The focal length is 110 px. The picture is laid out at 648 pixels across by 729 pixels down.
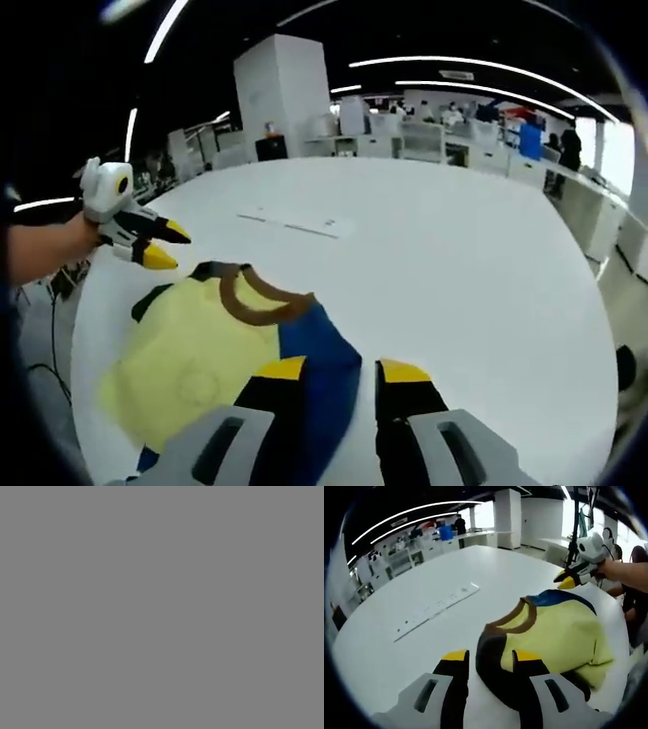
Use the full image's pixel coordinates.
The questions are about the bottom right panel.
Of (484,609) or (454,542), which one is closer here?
(484,609)

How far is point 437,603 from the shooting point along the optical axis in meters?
0.277

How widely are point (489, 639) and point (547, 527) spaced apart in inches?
188.72

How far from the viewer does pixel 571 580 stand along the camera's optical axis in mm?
205

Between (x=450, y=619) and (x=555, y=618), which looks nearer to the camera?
(x=555, y=618)

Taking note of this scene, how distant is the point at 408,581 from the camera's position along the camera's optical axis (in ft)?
1.356

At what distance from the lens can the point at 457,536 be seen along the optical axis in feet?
7.735

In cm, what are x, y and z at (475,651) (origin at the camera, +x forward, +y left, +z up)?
(17.6, 2.6, -8.1)

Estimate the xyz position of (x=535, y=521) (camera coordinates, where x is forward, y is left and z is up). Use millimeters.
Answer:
(3137, -1870, 3447)

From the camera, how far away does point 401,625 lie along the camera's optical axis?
21.5 centimetres

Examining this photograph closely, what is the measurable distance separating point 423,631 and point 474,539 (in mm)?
3040

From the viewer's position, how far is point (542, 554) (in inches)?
133.83

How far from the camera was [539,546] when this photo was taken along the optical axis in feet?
12.329

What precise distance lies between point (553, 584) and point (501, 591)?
0.644 feet

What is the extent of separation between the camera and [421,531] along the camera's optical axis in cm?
366.8

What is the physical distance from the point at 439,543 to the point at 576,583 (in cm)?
218.1

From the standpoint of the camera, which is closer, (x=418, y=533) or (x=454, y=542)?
(x=454, y=542)
